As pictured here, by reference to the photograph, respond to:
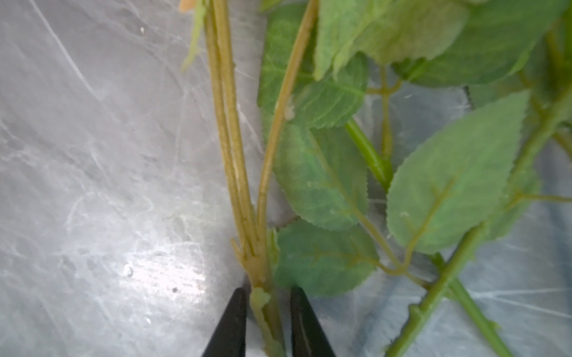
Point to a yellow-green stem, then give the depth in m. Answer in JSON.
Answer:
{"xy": [270, 323], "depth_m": 0.093}

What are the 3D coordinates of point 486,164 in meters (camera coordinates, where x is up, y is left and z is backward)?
(0.004, -0.061, -0.074)

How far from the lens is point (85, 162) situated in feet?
0.286

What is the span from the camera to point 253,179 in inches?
3.66

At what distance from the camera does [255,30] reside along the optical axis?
3.42 inches

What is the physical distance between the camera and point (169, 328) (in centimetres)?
9.7

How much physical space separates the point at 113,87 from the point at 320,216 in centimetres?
9.5

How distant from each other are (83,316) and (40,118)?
0.265 feet

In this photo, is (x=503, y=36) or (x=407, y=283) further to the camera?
(x=407, y=283)

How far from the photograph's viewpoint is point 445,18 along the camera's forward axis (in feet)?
0.207

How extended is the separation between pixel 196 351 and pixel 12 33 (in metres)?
0.145

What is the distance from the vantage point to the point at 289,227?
0.314 feet

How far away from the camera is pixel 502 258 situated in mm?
105

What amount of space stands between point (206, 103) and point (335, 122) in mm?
51

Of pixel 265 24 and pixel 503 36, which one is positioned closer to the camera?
pixel 503 36

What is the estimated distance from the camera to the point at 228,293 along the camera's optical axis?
0.320 feet

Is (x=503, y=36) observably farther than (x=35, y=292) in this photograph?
No

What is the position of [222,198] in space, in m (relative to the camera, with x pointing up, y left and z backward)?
(-0.008, 0.027, -0.093)
